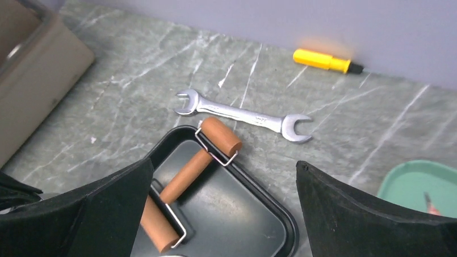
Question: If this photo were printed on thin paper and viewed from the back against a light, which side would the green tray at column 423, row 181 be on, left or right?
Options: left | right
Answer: left

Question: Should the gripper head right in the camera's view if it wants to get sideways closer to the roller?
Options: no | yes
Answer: no

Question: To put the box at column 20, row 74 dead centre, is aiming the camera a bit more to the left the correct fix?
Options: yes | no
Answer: yes

